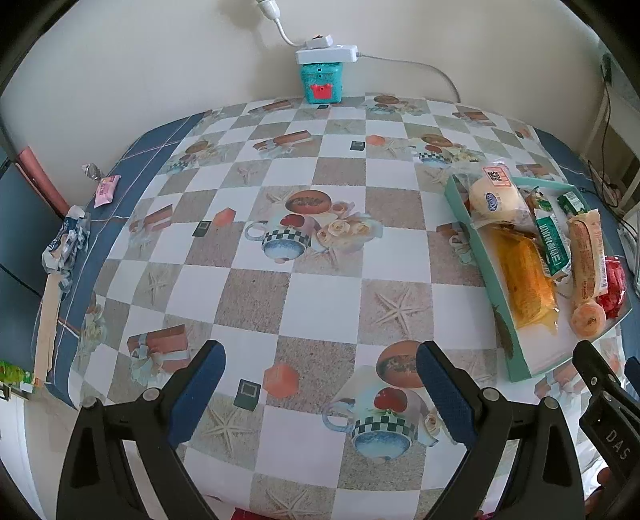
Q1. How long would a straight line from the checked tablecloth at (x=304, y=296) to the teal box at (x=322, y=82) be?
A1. 16.3 in

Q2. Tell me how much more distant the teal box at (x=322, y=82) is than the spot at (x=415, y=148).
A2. 2.2 in

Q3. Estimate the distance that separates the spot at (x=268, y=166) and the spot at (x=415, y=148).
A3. 8.5 in

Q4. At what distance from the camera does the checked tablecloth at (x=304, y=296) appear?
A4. 8.7 in

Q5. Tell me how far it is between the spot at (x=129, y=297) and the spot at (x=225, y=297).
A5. 5.9 in

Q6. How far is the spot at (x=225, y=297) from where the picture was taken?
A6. 9.0 in

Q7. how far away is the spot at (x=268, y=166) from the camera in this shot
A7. 12.6 in

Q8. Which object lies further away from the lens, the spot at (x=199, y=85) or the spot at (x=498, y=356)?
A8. the spot at (x=199, y=85)

